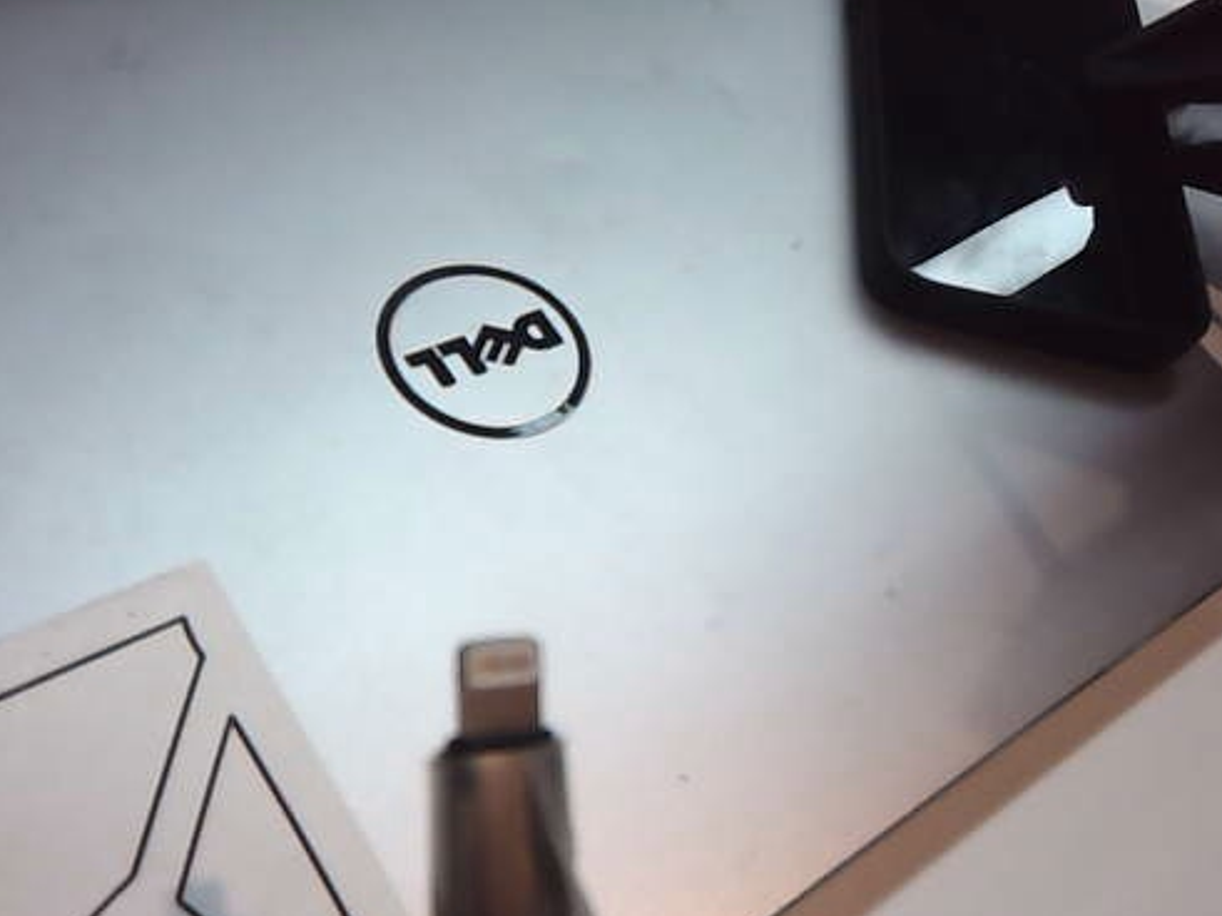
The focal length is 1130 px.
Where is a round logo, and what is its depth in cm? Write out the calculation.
Location: (484, 349)
Endpoints: (379, 350), (588, 350)
Apparent size = 588 - 379 = 209 px
Actual size ~ 4.0 cm
Distance from the camera = focal length * actual size / apparent size = 1130 * 4.0 / 209 = 21.6 cm
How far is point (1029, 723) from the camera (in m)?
0.209
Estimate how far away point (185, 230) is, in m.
0.208
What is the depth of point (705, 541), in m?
0.208
